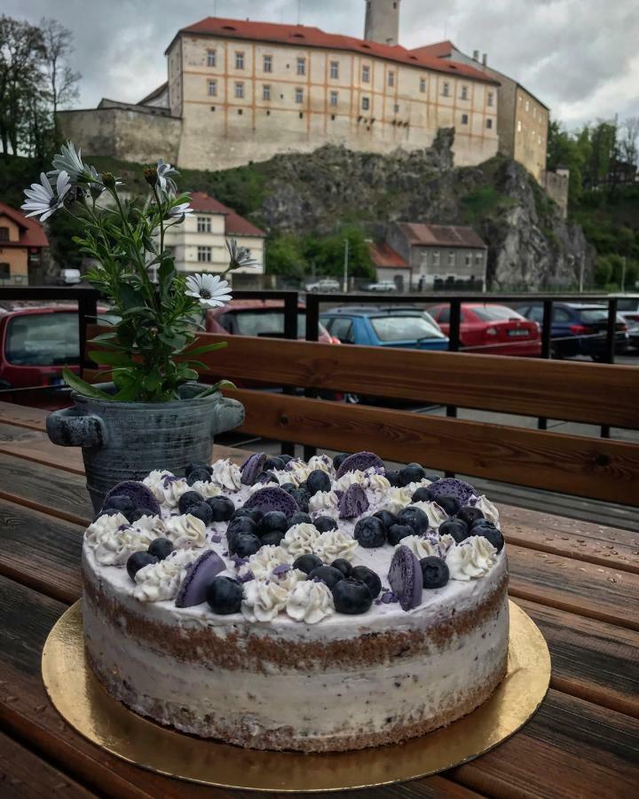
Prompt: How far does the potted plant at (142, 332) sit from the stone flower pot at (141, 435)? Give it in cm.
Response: ~9.6 cm.

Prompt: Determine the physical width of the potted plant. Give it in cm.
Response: ~16.7 cm.

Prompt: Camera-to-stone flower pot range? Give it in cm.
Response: ~113.6 cm.

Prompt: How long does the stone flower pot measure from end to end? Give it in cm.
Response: ~17.6 cm.

